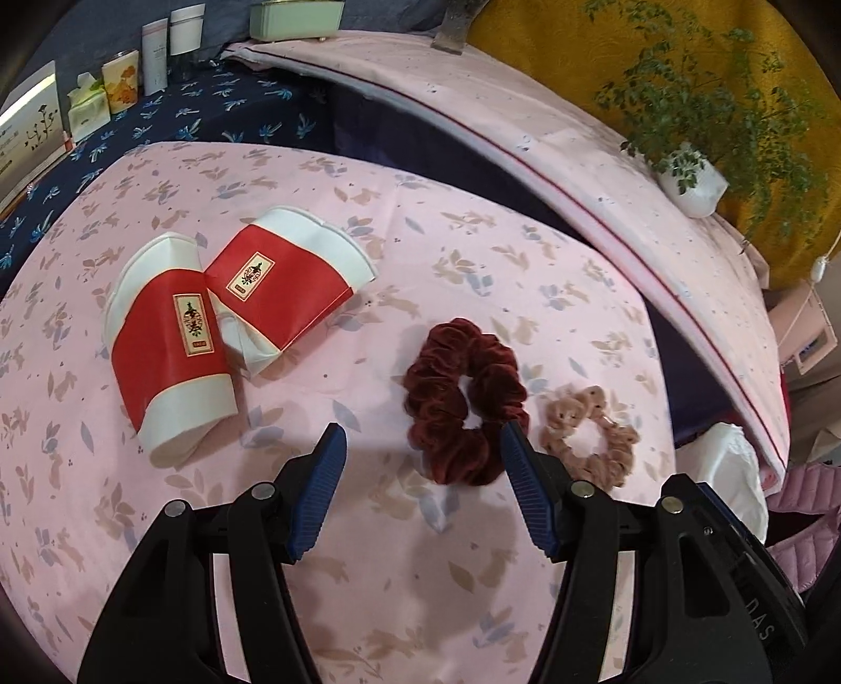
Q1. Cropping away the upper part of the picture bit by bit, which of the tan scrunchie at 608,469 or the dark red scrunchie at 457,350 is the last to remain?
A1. The tan scrunchie

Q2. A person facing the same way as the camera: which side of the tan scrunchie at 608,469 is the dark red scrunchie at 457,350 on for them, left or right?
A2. Left

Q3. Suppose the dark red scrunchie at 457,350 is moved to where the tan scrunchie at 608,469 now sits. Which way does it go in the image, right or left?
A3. Right

